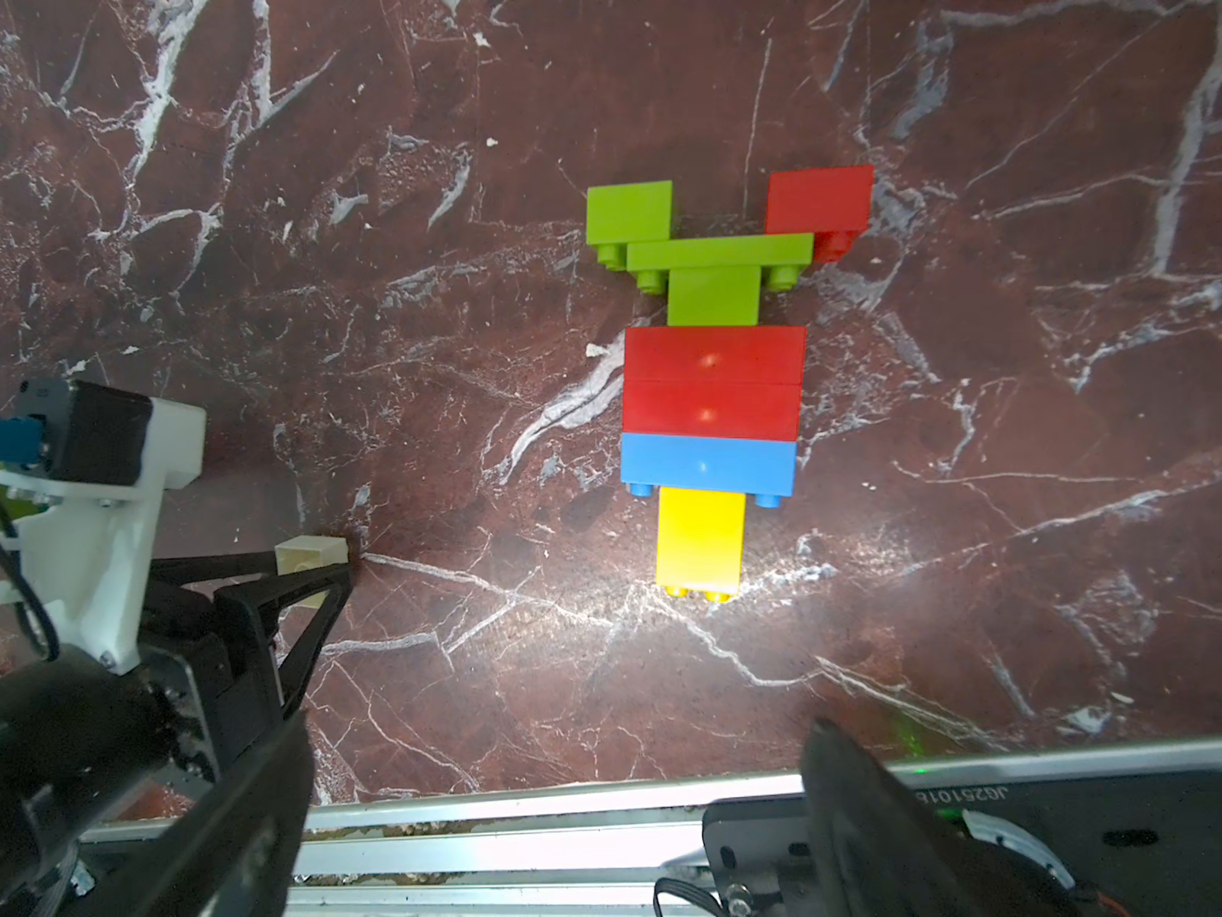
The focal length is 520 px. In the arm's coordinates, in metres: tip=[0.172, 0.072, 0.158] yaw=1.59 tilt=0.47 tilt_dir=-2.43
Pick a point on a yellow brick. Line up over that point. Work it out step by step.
Yellow brick: pixel (700, 541)
Going straight down, the gripper lands at: (657, 532)
Error right in the picture ~ 0.020 m
Error up in the picture ~ 0.007 m
Picture right, in the arm's axes = (cos(yaw), sin(yaw)) = (cos(1.59), sin(1.59)) = (-0.019, 1.000)
Picture up, in the arm's axes = (-sin(yaw), cos(yaw)) = (-1.000, -0.019)
Move = error right * picture right + error up * picture up = 0.020 * (-0.019, 1.000) + 0.007 * (-1.000, -0.019) = (-0.007, 0.020) m
Target = tip + move = (0.172, 0.072) + (-0.007, 0.020) = (0.165, 0.092) m
Length of the move = sqrt((-0.007)**2 + 0.020**2) = 0.021 m
Already lined up (within 0.02 m)? 0.021 >= 0.02, so no
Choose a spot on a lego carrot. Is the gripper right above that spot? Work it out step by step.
Lego carrot: pixel (709, 398)
Going straight down, the gripper lands at: (657, 532)
Error right in the picture ~ 0.022 m
Error up in the picture ~ 0.059 m
Picture right, in the arm's axes = (cos(yaw), sin(yaw)) = (cos(1.59), sin(1.59)) = (-0.019, 1.000)
Picture up, in the arm's axes = (-sin(yaw), cos(yaw)) = (-1.000, -0.019)
Move = error right * picture right + error up * picture up = 0.022 * (-0.019, 1.000) + 0.059 * (-1.000, -0.019) = (-0.059, 0.021) m
Target = tip + move = (0.172, 0.072) + (-0.059, 0.021) = (0.113, 0.093) m
Length of the move = sqrt((-0.059)**2 + 0.021**2) = 0.063 m
Lined up (within 0.02 m)? 0.063 >= 0.02, so no
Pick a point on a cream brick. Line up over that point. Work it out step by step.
Cream brick: pixel (308, 554)
Going straight down, the gripper lands at: (657, 532)
Error right in the picture ~ -0.184 m
Error up in the picture ~ -0.022 m
Picture right, in the arm's axes = (cos(yaw), sin(yaw)) = (cos(1.59), sin(1.59)) = (-0.019, 1.000)
Picture up, in the arm's axes = (-sin(yaw), cos(yaw)) = (-1.000, -0.019)
Move = error right * picture right + error up * picture up = -0.184 * (-0.019, 1.000) + (-0.022) * (-1.000, -0.019) = (0.025, -0.184) m
Target = tip + move = (0.172, 0.072) + (0.025, -0.184) = (0.197, -0.112) m
Length of the move = sqrt(0.025**2 + (-0.184)**2) = 0.186 m
Already lined up (within 0.02 m)? 0.186 >= 0.02, so no
